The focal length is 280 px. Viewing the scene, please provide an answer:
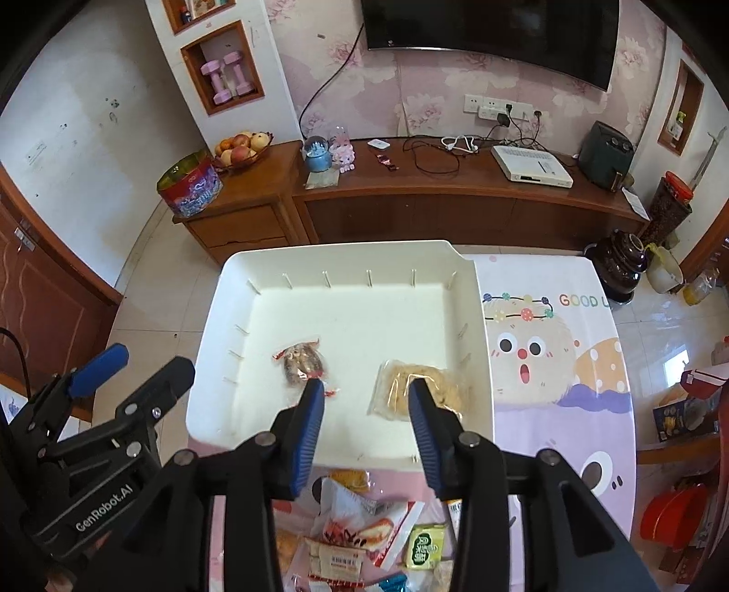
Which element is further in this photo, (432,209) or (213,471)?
(432,209)

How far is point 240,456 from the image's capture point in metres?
0.07

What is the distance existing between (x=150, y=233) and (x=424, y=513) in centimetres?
240.3

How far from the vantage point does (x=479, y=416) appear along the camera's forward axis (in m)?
0.24

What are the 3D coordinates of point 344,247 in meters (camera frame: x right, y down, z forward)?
(-0.026, -0.079, 0.325)

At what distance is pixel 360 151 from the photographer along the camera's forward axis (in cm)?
107.6

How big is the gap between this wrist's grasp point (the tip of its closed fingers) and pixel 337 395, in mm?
212

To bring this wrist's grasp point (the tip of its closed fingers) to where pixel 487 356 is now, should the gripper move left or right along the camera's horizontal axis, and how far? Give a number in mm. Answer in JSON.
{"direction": "right", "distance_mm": 113}

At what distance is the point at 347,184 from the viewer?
97.2cm

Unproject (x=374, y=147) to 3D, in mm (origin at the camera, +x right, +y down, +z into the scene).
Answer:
(38, -734, 1078)

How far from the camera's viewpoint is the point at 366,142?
3.641 feet

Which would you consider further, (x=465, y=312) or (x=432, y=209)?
(x=432, y=209)

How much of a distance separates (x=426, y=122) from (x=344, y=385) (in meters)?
1.22

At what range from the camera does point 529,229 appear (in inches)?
41.78

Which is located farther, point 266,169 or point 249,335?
point 266,169

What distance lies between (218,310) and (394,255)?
0.23m

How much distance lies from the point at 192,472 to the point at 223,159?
1.16m

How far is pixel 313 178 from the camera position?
1017mm

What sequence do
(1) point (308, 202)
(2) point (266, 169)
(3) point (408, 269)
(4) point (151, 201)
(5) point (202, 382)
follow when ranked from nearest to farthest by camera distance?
1. (5) point (202, 382)
2. (3) point (408, 269)
3. (2) point (266, 169)
4. (1) point (308, 202)
5. (4) point (151, 201)

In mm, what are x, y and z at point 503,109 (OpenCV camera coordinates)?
(614, -909, 883)

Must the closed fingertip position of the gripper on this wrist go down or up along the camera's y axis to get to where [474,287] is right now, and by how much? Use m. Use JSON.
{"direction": "up", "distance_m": 0.064}

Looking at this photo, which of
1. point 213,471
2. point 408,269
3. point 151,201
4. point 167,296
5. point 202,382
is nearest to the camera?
point 213,471

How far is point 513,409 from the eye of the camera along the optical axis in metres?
0.29

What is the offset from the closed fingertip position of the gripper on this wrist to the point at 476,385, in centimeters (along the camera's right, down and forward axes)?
(11.2, 3.7, 13.2)

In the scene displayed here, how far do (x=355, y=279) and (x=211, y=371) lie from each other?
0.743ft

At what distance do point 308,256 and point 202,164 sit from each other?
793mm

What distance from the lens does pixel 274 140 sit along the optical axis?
101.4 cm
